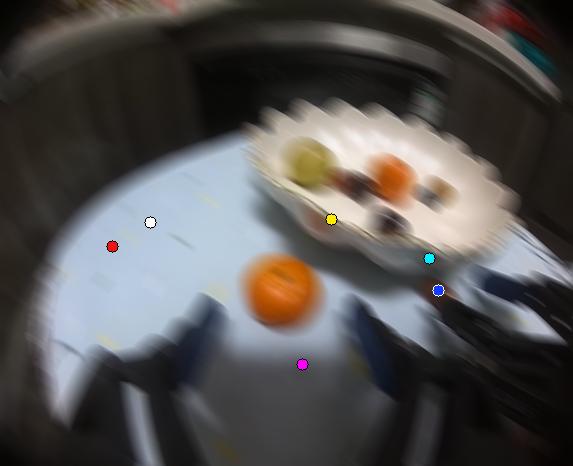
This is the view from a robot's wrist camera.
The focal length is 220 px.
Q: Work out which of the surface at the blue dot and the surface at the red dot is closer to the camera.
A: the surface at the blue dot
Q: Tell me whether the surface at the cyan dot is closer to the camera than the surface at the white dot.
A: yes
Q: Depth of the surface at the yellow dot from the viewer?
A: 115 mm
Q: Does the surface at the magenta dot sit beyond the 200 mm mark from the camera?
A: no
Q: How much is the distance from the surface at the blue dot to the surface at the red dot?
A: 306 mm
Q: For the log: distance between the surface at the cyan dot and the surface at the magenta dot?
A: 97 mm
